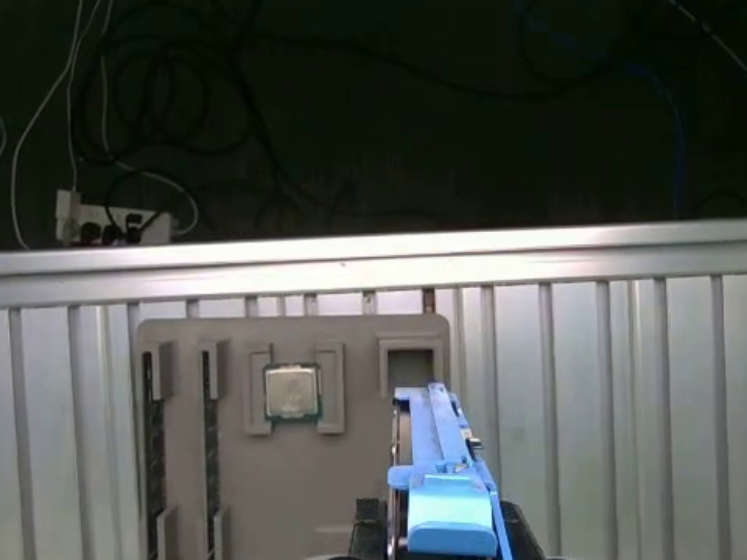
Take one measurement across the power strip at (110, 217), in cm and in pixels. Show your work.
Actual span ≈ 22.0 cm
Edge pixels: (56, 217), (171, 217)
Apparent span = 171 − 56 = 115 px
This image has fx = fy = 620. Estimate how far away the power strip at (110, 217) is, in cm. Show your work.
Distance from the camera = focal length × actual span ÷ apparent span = 620 × 22.0 ÷ 115 = 118.6 cm
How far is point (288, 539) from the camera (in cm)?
41.0
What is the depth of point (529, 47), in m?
1.256
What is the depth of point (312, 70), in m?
1.243
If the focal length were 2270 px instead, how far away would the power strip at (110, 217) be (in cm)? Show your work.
Distance from the camera = focal length × actual span ÷ apparent span = 2270 × 22.0 ÷ 115 = 434.3 cm
